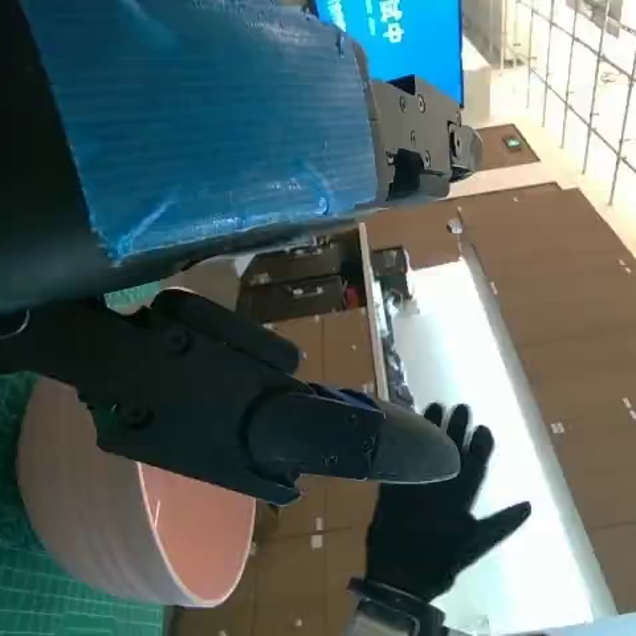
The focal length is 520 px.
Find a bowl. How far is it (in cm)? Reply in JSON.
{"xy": [145, 533], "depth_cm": 26.3}
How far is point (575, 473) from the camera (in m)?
2.14
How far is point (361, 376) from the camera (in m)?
2.57
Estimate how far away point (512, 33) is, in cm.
498.0
